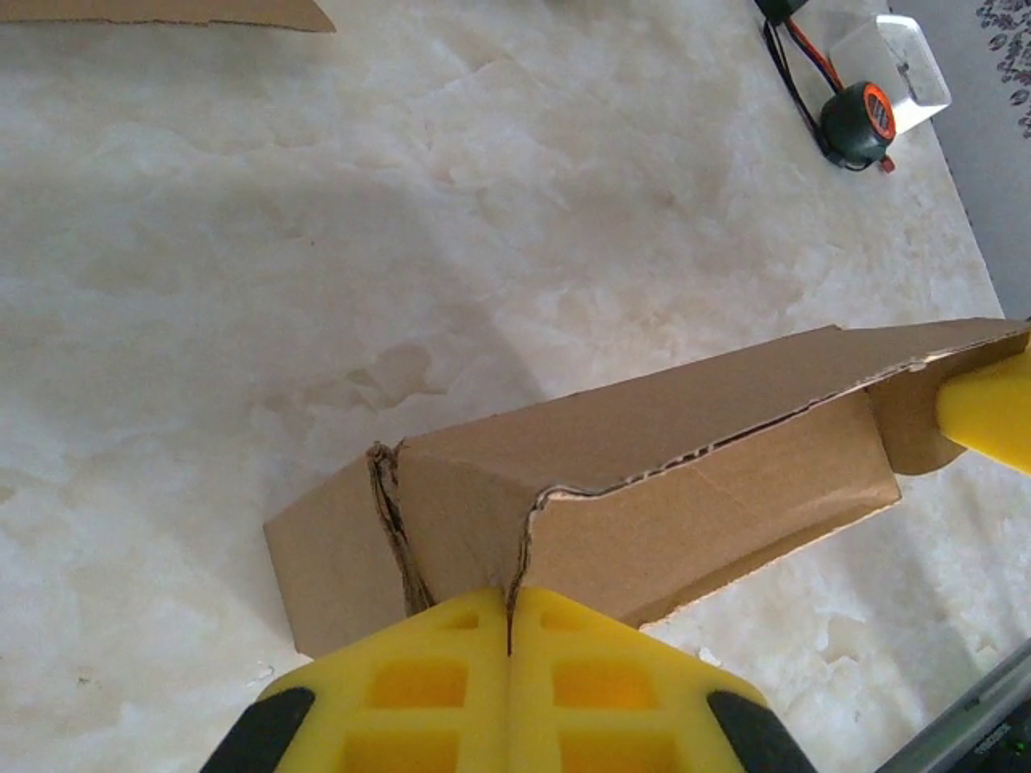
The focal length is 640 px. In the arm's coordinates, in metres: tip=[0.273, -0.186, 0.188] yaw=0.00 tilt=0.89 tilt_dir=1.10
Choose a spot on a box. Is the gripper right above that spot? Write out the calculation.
Box: at (585, 471)
Spot straight below the gripper: (329, 607)
Offset right in the image ≈ 0.004 m
Offset up in the image ≈ 0.020 m
Image right, in the arm's axes = (cos(yaw), sin(yaw)) = (cos(0.00), sin(0.00)) = (1.000, 0.000)
Image up, in the arm's axes = (-sin(yaw), cos(yaw)) = (0.000, 1.000)
Move = offset right · image right + offset up · image up = 0.004 · (1.000, 0.000) + 0.020 · (0.000, 1.000) = (0.004, 0.020) m
Target = tip + move = (0.273, -0.186) + (0.004, 0.020) = (0.277, -0.166) m
Distance to move = √(0.004² + 0.020²) = 0.02040 m
Lined up (within 0.02 m)? 0.02040 ≥ 0.02, so no
